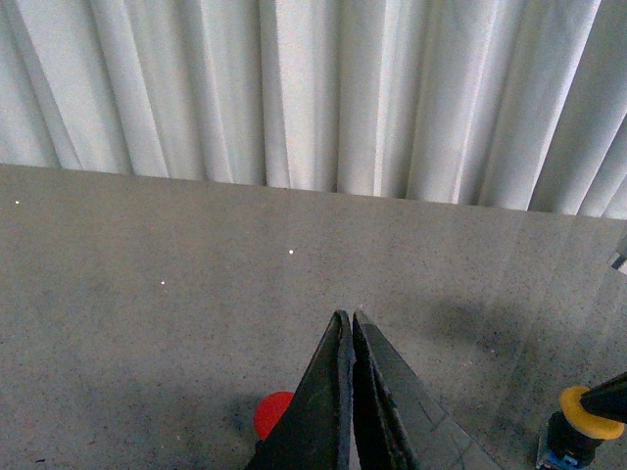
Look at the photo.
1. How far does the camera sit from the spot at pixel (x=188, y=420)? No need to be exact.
Around 34 cm
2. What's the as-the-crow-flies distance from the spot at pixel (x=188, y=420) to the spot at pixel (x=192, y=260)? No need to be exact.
Around 25 cm
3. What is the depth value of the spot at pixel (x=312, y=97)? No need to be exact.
Around 65 cm
